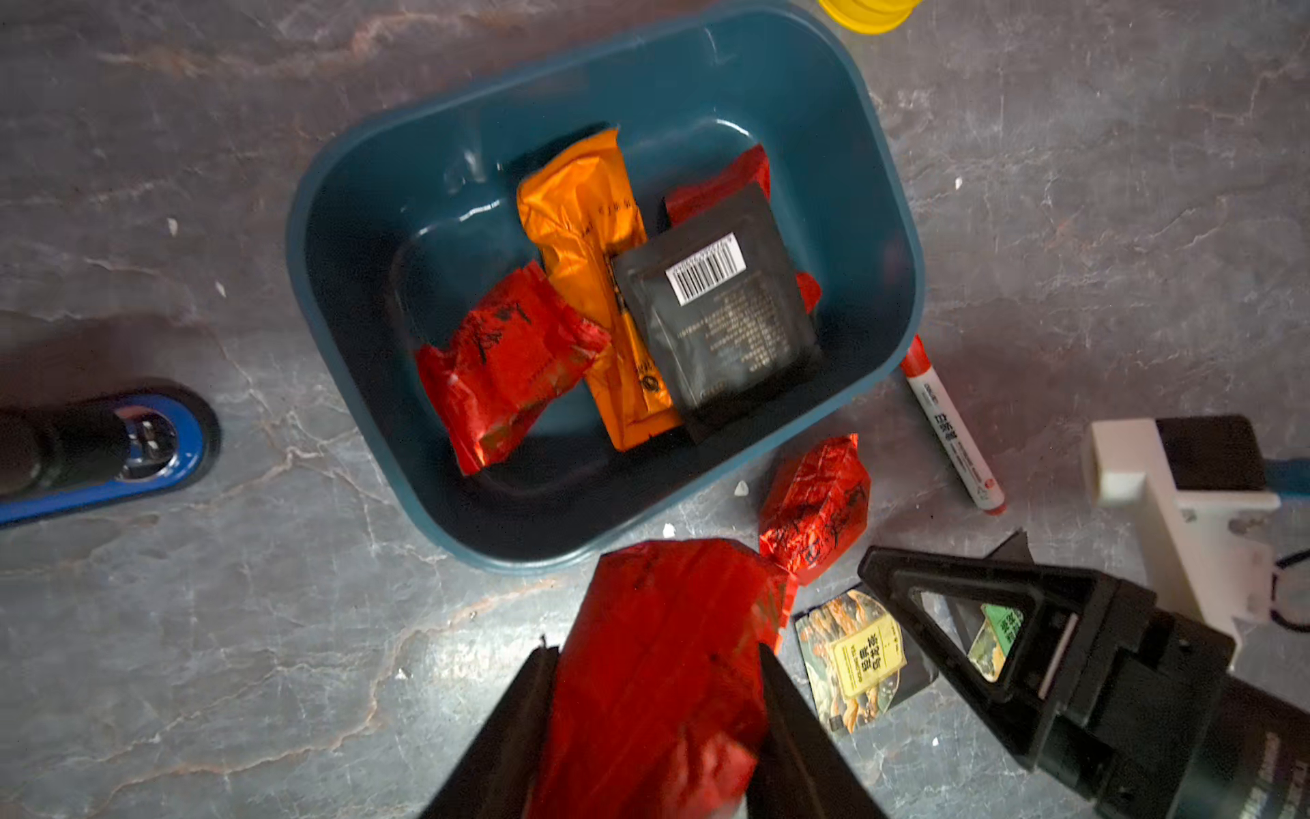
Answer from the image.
Input: From this vantage point, how far off is the held red packet near <675, 596> in m? Reply in plain English.
Output: It's roughly 0.084 metres from the lens.
Input: What's the minimum gripper opening that fits around the black sachet in m? Reply in plain English.
Output: Looks like 0.079 metres.
Input: From this vantage point, how far off is the orange packet near <584, 211> in m? Reply in plain English.
Output: 0.211 metres or so.
Input: What's the z-distance of the marker pen from the camera in m? Reply in plain English.
Output: Somewhere near 0.289 metres.
Input: Pick the farther one: the boxed red packet near <508, 367> or the storage box. Reply in plain English.
Output: I think the storage box.
